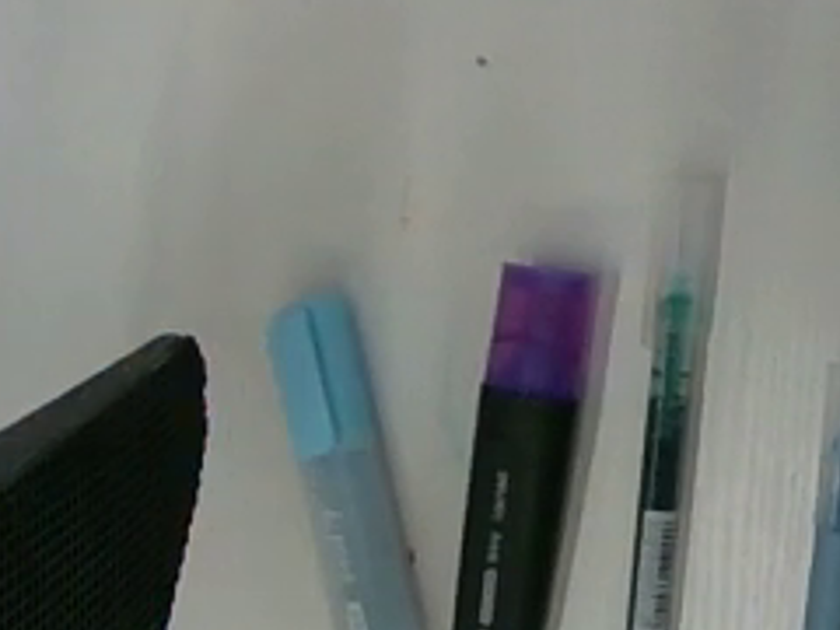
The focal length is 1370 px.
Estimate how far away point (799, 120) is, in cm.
34.1
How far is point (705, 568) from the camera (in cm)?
33.2
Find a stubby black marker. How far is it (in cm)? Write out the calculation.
Pixel: (547, 306)
Endpoints: (473, 468), (570, 482)
Size in the image = √((570 - 473)² + (482 - 468)²) = 98 px
Real size ≈ 2.5 cm
Depth = focal length × real size / size in the image = 1370 × 2.5 / 98 = 34.9 cm
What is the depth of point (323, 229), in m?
0.400
